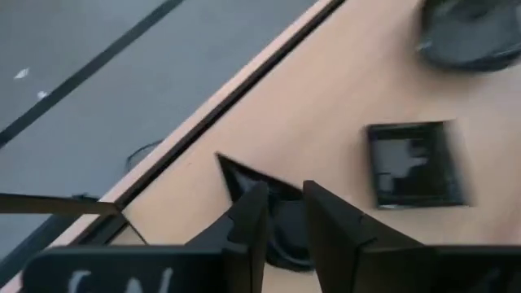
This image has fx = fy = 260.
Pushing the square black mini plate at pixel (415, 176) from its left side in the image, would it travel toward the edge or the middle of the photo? the edge
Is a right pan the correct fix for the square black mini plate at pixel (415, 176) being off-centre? yes
